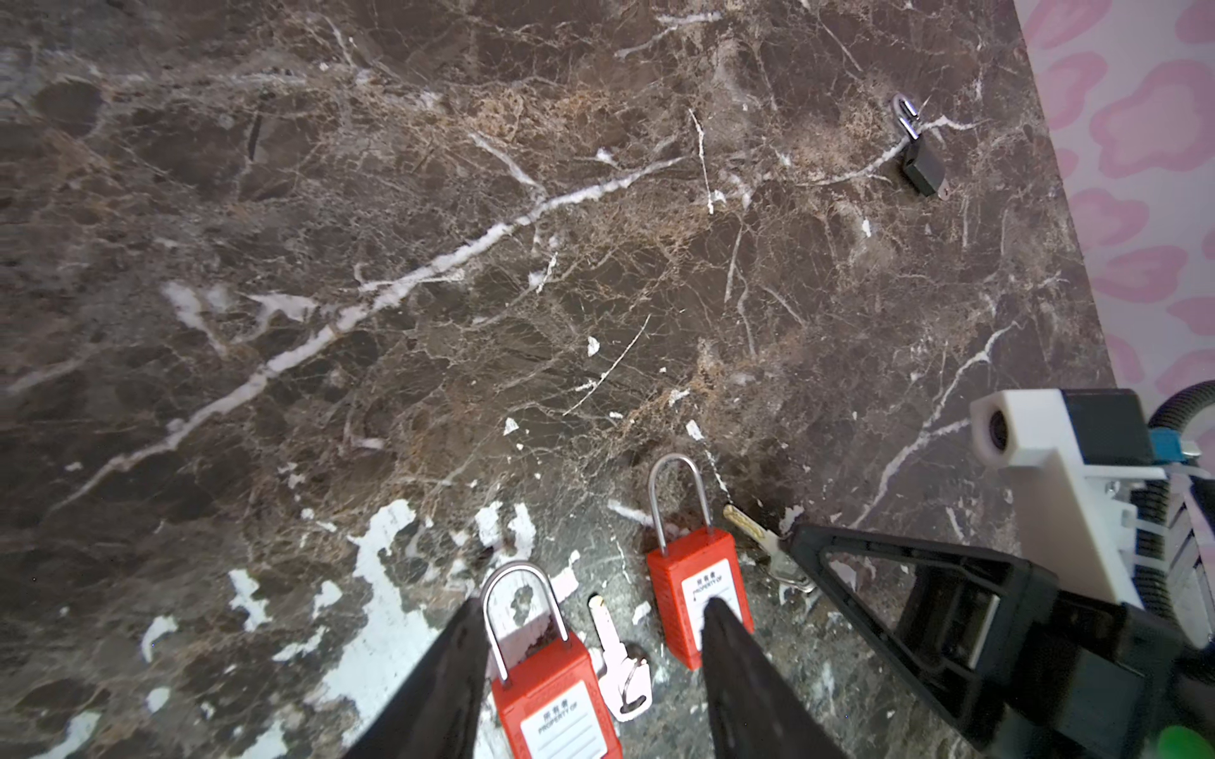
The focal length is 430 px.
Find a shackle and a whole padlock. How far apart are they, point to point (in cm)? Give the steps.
Shackle: at (672, 456), depth ≈ 21.2 cm
Whole padlock: at (693, 570), depth ≈ 19.1 cm
Difference in the image plane ≈ 4.5 cm
Depth difference = 21.2 − 19.1 = 2.1 cm
Distance = √(difference in the image plane² + depth difference²) = √(4.5² + 2.1²) = 5.0 cm
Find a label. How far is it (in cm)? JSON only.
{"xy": [563, 734], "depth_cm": 16.3}
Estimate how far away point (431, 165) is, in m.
0.181
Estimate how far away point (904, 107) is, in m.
0.312
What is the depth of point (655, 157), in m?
0.225
